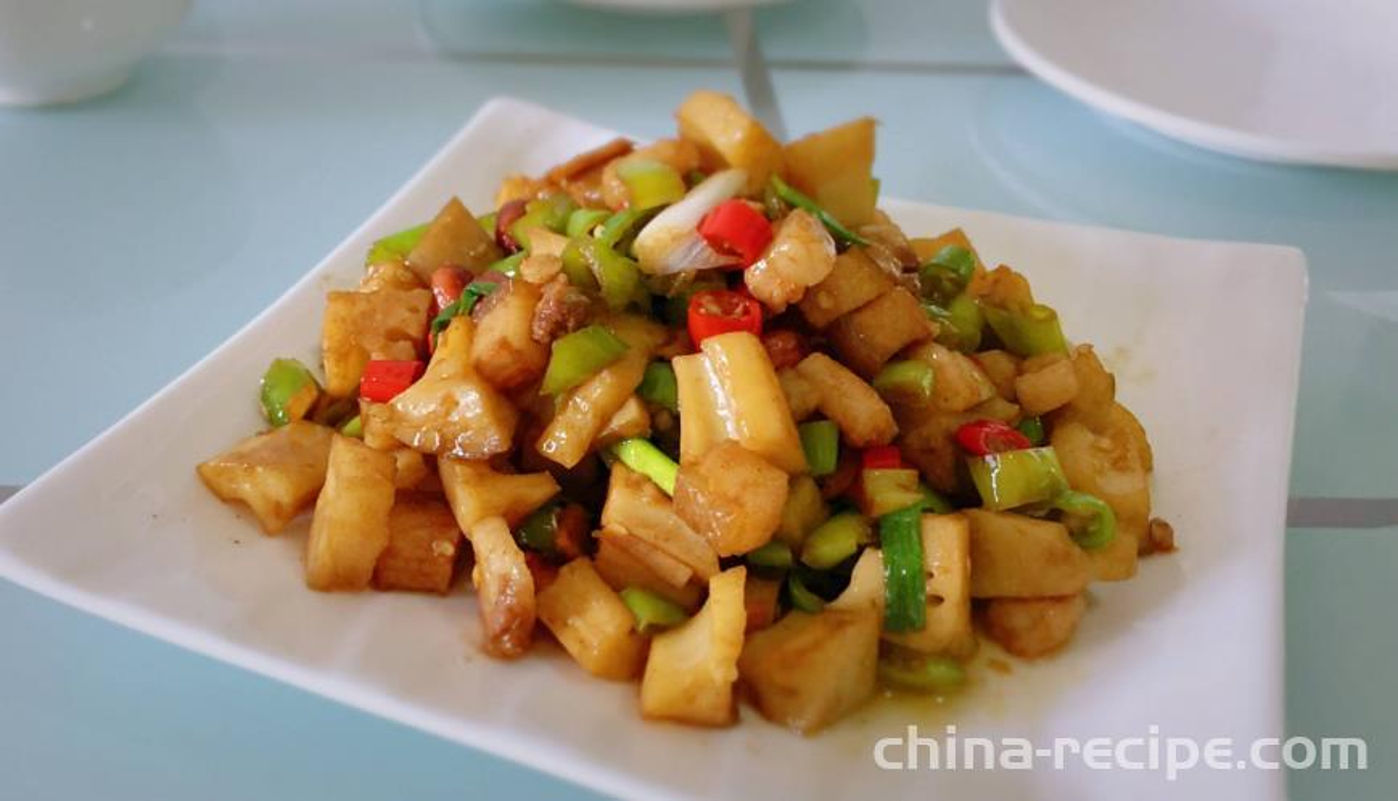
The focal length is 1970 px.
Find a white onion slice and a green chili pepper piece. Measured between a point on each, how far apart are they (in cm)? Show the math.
White onion slice: at (682, 225), depth ≈ 41.6 cm
Green chili pepper piece: at (903, 570), depth ≈ 37.5 cm
Difference across the image ≈ 8.1 cm
Depth difference = 41.6 − 37.5 = 4.1 cm
Total distance = √(difference across the image² + depth difference²) = √(8.1² + 4.1²) = 9.1 cm
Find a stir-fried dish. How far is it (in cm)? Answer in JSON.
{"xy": [705, 430], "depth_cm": 38.4}
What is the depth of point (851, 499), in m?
0.400
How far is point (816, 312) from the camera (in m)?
0.411
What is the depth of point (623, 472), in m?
0.392
